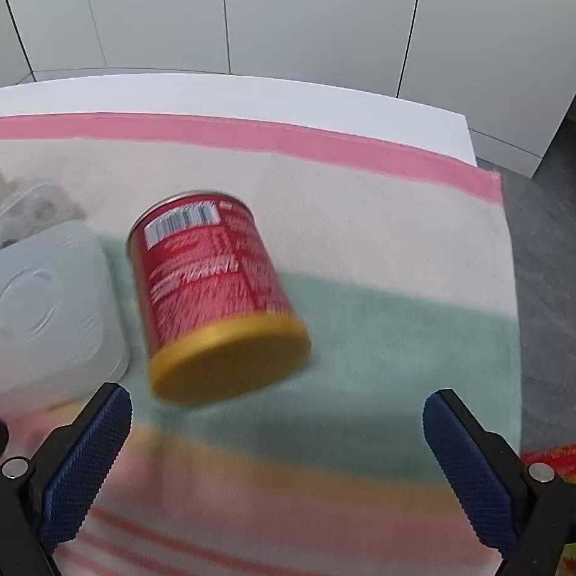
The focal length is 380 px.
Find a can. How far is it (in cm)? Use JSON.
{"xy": [225, 333], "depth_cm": 10.5}
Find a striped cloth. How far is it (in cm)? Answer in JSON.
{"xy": [283, 540], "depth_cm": 11.9}
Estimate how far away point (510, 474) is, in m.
0.064
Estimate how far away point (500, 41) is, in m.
0.617
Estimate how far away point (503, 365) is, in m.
0.152
